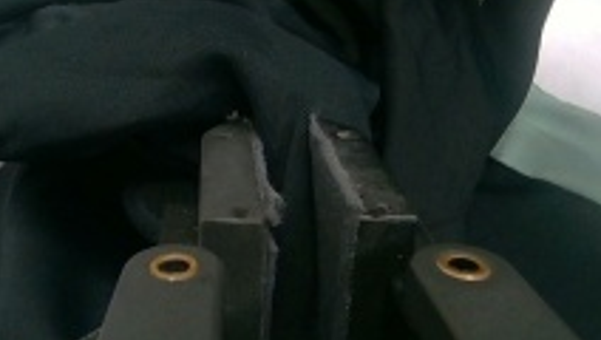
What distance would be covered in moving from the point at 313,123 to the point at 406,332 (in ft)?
0.14

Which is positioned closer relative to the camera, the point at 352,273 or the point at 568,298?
the point at 352,273

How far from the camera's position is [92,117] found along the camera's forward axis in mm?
110

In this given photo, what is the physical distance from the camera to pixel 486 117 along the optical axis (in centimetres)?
18.2

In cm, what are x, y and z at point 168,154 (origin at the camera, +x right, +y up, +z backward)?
(-2.8, 0.3, -12.7)

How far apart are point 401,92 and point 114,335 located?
10.9 cm

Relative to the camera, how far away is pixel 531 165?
0.26 m

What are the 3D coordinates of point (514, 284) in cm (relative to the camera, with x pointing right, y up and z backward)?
(2.4, -1.3, -7.5)

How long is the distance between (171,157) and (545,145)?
0.630 feet

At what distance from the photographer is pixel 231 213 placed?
82 mm

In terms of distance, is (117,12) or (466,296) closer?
(466,296)

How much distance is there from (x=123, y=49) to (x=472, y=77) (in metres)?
0.10

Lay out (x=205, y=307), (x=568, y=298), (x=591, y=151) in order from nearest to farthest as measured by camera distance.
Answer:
(x=205, y=307), (x=568, y=298), (x=591, y=151)

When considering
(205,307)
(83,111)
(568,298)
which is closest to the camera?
(205,307)

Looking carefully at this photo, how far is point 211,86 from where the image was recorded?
11.7cm

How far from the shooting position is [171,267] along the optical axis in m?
0.07

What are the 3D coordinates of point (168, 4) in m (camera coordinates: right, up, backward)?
(-0.026, 0.033, -0.120)

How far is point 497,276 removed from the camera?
7.7 cm

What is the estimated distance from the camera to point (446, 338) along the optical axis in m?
0.07

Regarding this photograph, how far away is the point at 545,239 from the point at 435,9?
4.55 inches

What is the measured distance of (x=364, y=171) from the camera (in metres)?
0.09

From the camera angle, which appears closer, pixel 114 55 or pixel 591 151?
pixel 114 55
